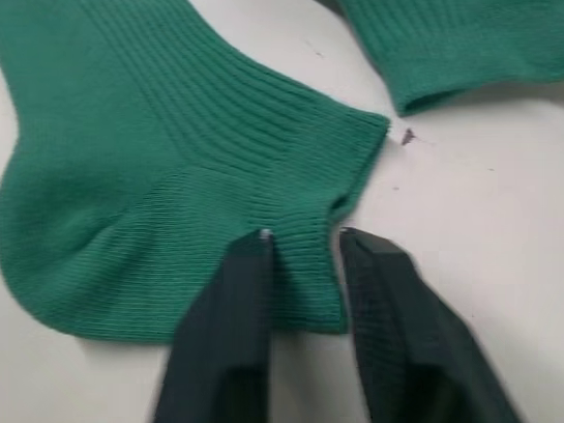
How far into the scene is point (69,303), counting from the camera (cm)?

9.8 centimeters from the camera.

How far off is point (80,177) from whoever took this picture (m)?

That's 0.111 meters.

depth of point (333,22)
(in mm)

Roughly 151 millimeters from the viewpoint.

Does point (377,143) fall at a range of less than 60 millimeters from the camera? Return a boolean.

False

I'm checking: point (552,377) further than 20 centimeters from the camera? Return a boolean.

False

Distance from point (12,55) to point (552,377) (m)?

~0.194 meters

